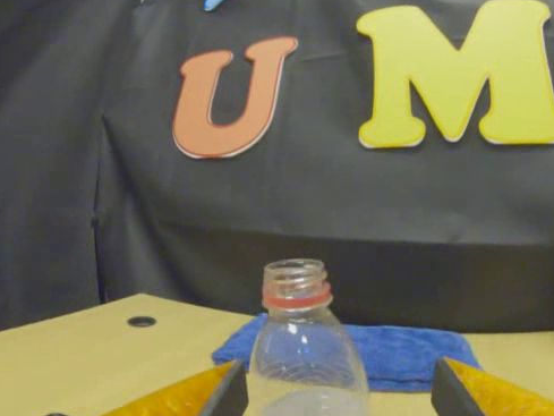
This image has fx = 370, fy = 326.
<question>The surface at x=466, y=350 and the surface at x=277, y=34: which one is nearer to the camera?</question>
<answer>The surface at x=466, y=350</answer>
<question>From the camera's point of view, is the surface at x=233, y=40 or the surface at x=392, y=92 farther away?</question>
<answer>The surface at x=233, y=40</answer>
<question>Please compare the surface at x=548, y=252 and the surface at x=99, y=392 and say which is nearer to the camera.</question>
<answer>The surface at x=99, y=392</answer>
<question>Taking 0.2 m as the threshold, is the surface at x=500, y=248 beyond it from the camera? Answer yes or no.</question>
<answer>Yes</answer>
